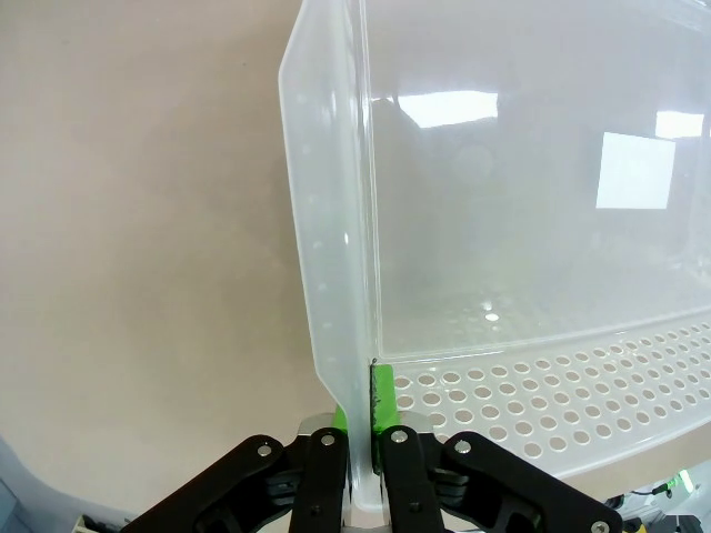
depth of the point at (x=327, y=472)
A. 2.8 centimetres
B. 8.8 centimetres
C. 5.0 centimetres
B. 8.8 centimetres
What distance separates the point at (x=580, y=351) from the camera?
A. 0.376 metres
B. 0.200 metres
B. 0.200 metres
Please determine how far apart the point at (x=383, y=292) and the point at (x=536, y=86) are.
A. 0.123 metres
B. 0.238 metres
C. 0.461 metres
A. 0.123 metres
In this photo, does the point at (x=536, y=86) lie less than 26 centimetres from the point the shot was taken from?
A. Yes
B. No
A. Yes
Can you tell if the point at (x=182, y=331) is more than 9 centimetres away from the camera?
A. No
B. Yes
B. Yes
